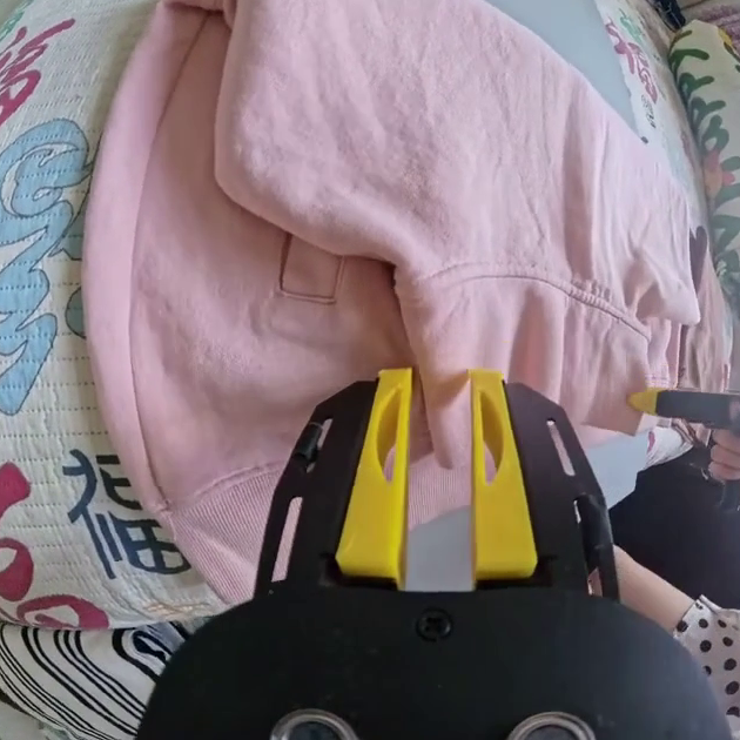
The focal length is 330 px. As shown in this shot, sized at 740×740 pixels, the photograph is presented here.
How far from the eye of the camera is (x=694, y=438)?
0.539 meters

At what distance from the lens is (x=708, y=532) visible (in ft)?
1.676

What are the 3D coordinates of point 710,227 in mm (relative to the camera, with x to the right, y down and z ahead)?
(979, -439, 565)

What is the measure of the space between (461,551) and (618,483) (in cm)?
28.3

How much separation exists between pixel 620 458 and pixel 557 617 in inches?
16.89

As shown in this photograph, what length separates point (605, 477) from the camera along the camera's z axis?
13.01 inches

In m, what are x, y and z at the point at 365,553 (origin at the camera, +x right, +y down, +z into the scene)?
(-0.002, 0.039, 0.065)

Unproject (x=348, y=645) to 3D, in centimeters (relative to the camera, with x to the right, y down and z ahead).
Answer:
(-0.6, 4.6, 4.5)

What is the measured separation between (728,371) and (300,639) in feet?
4.225

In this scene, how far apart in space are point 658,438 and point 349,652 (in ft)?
2.114

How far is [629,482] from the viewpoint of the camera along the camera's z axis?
14.64 inches

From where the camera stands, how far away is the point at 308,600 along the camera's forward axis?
53 mm

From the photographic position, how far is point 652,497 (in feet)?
2.247

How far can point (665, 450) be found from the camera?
1.626ft

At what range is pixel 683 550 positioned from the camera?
540 millimetres

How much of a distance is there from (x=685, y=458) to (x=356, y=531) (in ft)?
3.787

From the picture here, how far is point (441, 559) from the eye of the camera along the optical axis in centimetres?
24.6
